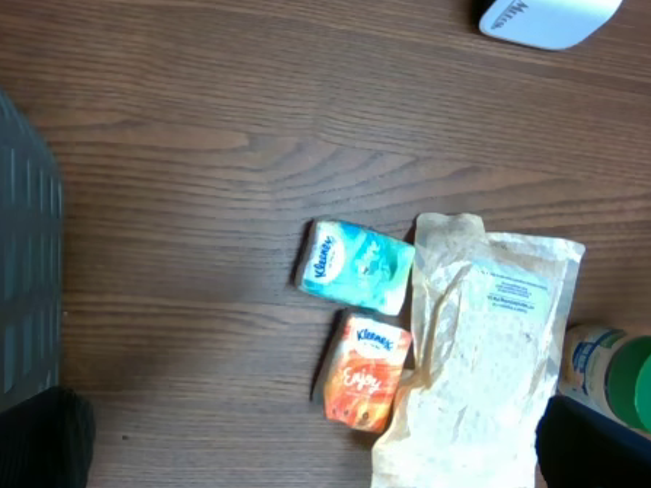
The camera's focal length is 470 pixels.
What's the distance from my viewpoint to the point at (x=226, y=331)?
roughly 33.6 cm
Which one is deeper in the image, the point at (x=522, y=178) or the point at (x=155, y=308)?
the point at (x=522, y=178)
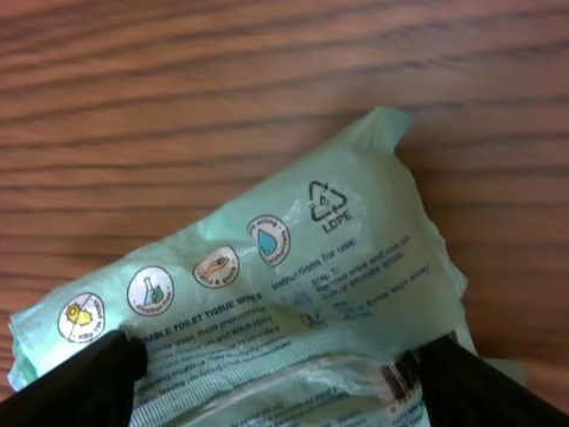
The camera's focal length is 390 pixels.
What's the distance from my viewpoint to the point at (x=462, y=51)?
roughly 9.6 cm
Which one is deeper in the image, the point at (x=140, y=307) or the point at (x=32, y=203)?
the point at (x=32, y=203)
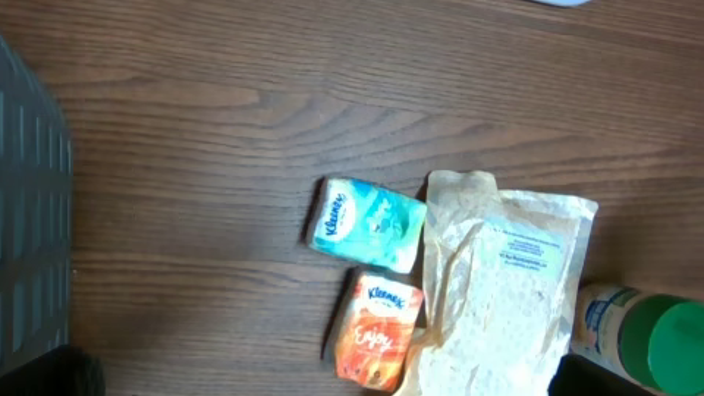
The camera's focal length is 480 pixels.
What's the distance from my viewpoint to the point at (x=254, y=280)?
roughly 33.6 cm
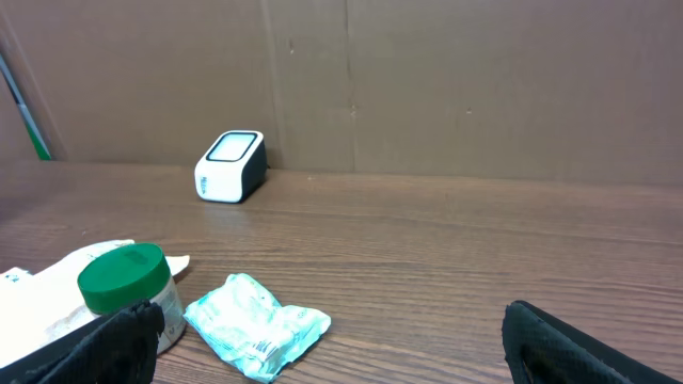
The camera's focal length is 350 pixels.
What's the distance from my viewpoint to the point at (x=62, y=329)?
roughly 31.0 cm
